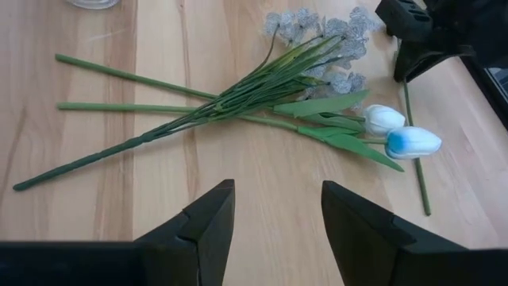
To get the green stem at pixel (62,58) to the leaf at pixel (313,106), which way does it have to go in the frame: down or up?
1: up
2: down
2
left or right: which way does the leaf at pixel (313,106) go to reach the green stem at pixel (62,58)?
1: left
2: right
1
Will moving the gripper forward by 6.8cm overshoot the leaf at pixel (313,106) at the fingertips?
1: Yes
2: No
2
